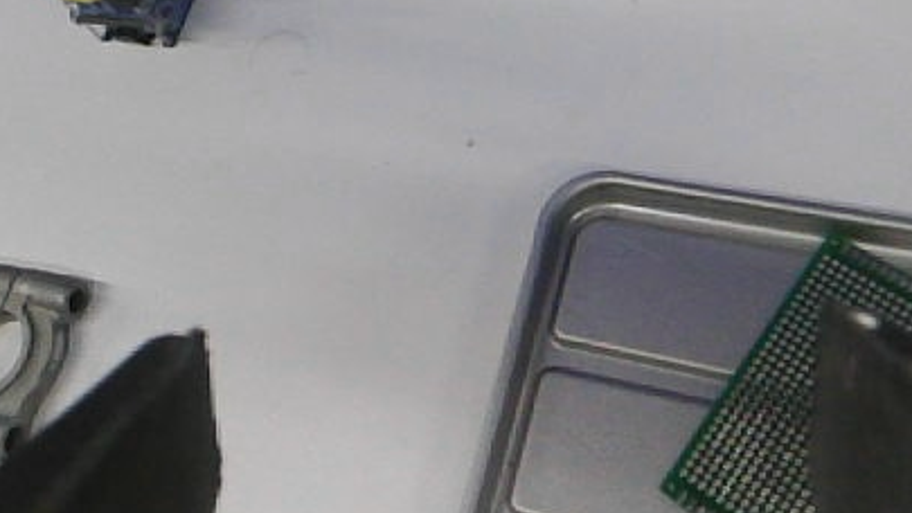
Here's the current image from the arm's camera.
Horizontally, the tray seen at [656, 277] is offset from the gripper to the right.
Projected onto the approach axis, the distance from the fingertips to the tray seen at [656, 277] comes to 161 mm.
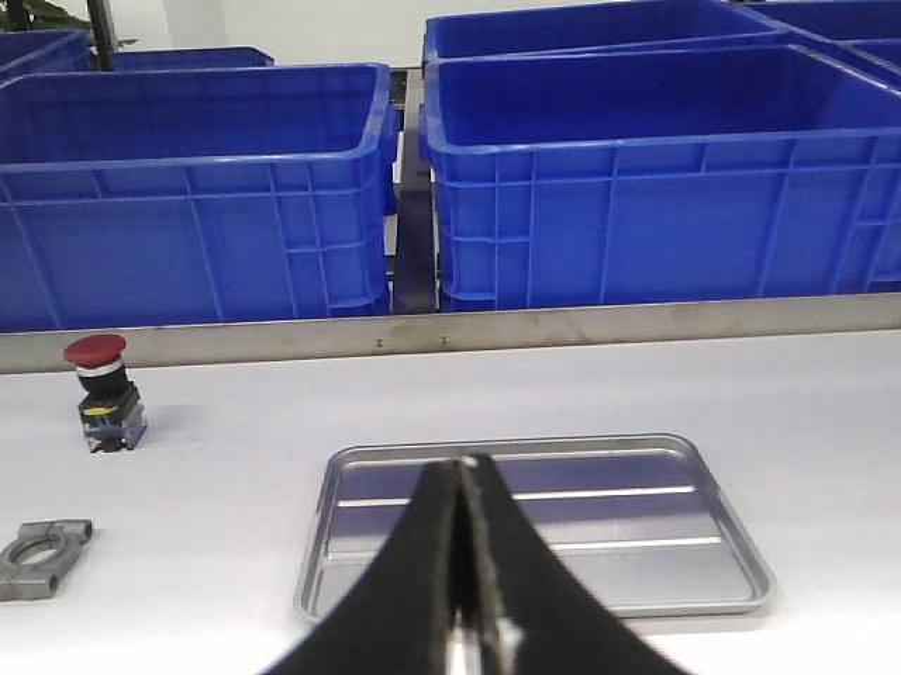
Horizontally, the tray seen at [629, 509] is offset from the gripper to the right.
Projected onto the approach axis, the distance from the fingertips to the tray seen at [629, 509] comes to 242 mm.
